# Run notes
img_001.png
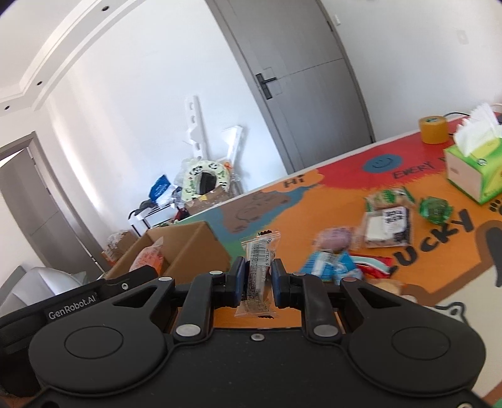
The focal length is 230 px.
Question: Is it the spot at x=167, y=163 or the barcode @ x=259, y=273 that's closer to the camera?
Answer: the barcode @ x=259, y=273

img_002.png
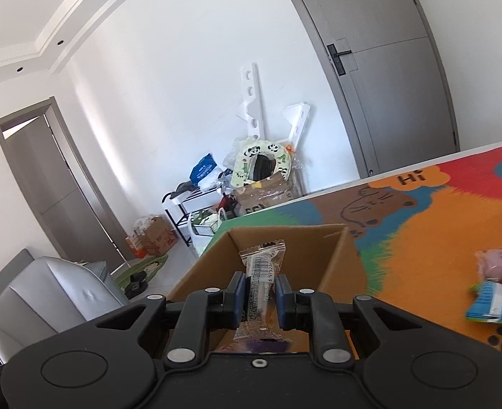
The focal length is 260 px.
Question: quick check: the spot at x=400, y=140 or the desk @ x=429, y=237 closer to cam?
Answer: the desk @ x=429, y=237

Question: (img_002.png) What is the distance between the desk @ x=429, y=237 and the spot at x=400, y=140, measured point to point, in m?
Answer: approx. 1.68 m

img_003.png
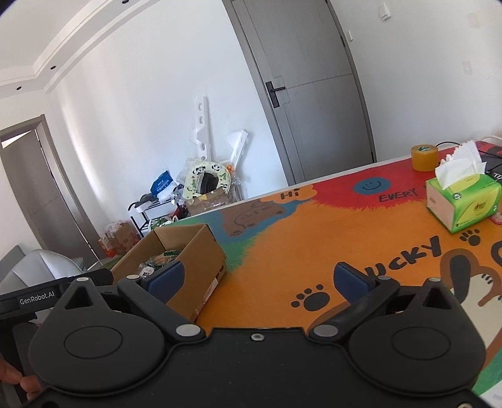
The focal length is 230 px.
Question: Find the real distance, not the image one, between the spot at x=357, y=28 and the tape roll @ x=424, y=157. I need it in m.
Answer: approx. 1.37 m

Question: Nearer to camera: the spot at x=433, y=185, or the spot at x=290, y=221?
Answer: the spot at x=433, y=185

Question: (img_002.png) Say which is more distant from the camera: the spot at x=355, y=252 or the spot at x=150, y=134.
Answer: the spot at x=150, y=134

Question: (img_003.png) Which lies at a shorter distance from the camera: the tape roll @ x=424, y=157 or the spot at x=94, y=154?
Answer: the tape roll @ x=424, y=157

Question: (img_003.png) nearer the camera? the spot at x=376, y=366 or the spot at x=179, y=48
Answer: the spot at x=376, y=366

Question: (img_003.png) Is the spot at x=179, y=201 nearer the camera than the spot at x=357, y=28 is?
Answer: no

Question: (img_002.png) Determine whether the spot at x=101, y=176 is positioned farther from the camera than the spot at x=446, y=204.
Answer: yes

